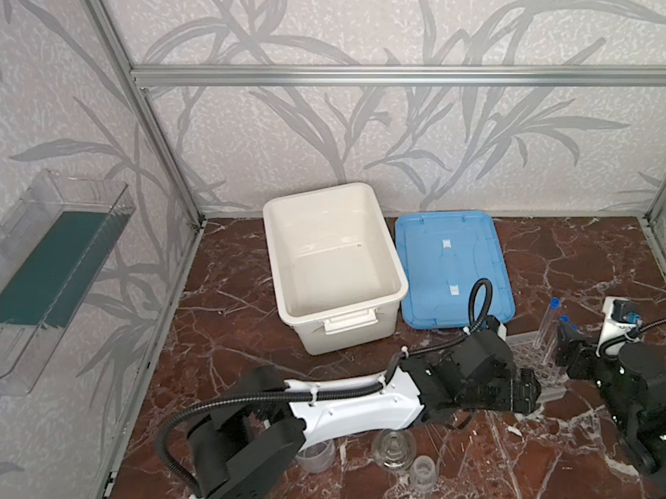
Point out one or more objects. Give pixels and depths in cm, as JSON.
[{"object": "small clear glass beaker", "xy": [424, 480], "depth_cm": 82.2}]
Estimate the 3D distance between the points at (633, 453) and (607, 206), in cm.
80.8
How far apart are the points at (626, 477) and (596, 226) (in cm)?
61.3
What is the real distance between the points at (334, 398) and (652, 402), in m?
0.404
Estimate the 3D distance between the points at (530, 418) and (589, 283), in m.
0.371
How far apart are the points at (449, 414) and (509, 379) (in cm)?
14.8
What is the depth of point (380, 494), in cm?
81.8
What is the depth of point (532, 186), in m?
1.222
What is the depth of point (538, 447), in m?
0.870
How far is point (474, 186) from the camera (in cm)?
122.3
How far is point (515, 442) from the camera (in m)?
0.874
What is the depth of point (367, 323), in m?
0.867
